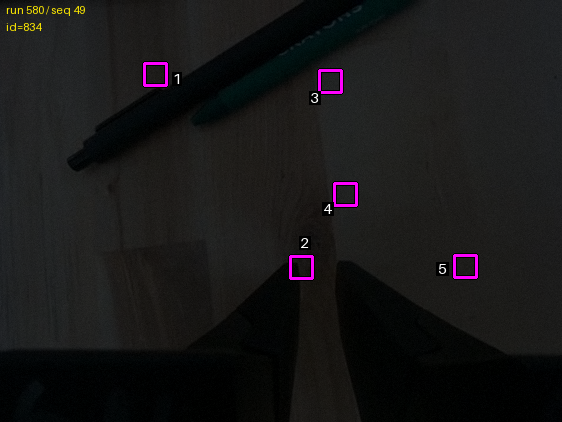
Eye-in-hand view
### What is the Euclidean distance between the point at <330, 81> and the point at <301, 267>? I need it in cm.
6.4 centimeters.

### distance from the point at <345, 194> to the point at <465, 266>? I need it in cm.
4.3 centimeters.

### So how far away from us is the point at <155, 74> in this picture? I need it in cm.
14.2 centimeters.

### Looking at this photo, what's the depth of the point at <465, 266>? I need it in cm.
11.4 centimeters.

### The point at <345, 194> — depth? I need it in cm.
12.4 centimeters.

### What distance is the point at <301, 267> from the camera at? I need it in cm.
12.4 centimeters.

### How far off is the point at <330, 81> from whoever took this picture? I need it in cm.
12.9 centimeters.

